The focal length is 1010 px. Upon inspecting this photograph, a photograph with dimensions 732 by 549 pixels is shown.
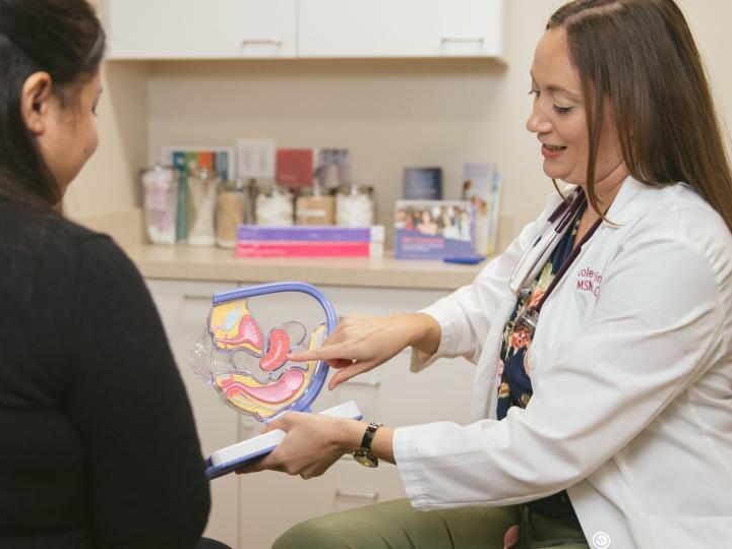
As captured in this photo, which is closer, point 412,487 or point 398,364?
point 412,487

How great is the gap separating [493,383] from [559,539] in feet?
0.82

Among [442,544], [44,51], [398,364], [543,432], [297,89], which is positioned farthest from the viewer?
[297,89]

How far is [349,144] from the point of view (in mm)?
2988

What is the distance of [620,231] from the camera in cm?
129

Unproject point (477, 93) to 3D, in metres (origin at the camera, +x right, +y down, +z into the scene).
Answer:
(0.32, -0.52, 2.90)

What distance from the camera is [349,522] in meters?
1.43

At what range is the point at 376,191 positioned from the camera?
2.99 m

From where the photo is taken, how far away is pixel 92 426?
2.94 ft

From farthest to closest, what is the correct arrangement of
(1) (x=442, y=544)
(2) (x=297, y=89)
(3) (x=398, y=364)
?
(2) (x=297, y=89)
(3) (x=398, y=364)
(1) (x=442, y=544)

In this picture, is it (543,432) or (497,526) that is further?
(497,526)

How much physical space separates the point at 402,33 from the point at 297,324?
1.36 meters

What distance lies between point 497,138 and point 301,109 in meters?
0.59

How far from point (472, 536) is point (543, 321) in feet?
1.09

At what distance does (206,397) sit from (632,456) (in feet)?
4.98

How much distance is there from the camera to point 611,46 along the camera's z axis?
1.31 meters

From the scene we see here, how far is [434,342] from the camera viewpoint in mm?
1674

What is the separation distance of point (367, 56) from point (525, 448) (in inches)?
63.9

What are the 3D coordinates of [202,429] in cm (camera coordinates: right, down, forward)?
(-42, 40, 261)

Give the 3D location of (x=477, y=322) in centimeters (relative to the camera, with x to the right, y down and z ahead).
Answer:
(19, 8, 170)

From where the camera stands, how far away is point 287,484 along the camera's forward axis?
255 centimetres

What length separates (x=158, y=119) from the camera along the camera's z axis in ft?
10.2

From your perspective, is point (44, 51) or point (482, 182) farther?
point (482, 182)
